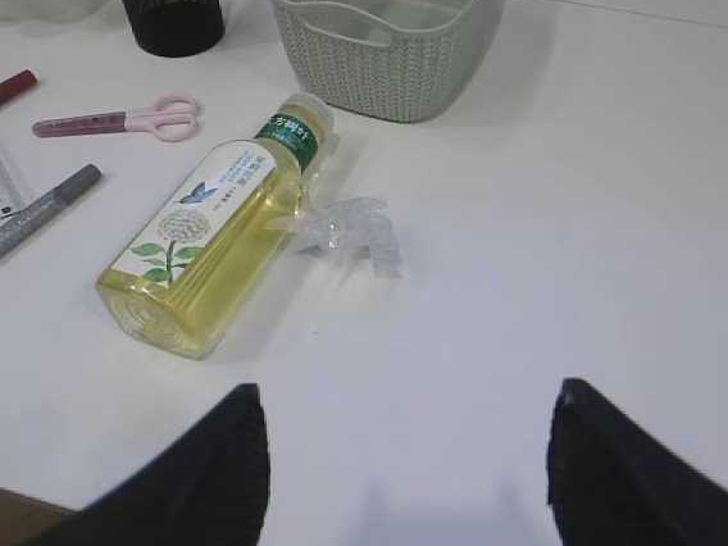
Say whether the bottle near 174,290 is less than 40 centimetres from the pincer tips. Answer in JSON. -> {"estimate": true}
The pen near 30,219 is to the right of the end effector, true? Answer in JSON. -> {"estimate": false}
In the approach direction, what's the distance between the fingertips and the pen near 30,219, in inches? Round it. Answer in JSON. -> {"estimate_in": 12}
